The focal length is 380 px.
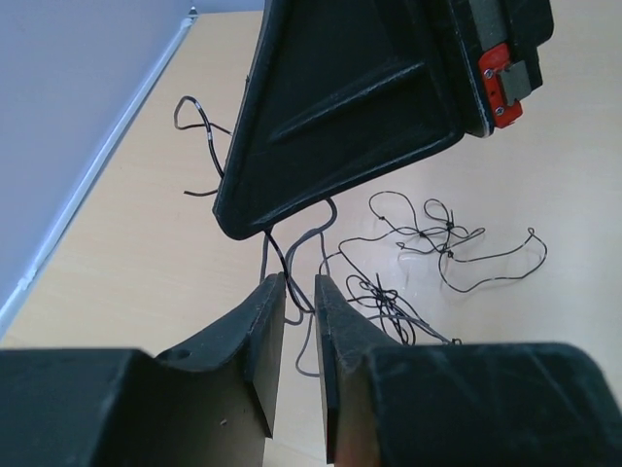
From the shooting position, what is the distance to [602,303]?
32.1 centimetres

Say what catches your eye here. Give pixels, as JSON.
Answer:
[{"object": "dark cable", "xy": [286, 264]}]

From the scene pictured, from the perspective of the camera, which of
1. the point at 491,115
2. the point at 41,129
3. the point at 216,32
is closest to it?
the point at 491,115

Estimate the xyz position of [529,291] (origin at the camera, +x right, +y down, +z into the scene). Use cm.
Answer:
(19.4, 4.7, 34.0)

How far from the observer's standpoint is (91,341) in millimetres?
430

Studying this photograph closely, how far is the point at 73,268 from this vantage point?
0.49m

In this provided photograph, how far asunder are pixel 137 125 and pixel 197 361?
0.61 meters

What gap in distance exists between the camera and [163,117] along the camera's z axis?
578 millimetres

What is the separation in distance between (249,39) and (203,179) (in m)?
0.27

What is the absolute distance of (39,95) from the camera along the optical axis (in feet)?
1.60

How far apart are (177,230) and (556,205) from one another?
41.9cm

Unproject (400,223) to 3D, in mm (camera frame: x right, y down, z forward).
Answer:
(91, -17, 400)

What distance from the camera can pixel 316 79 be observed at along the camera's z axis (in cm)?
10.8

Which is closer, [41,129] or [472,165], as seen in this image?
[472,165]

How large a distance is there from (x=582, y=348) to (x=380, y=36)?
1.064 feet

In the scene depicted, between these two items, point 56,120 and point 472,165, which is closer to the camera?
point 472,165

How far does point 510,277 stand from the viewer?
13.68 inches

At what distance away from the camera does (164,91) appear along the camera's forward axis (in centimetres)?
60.5
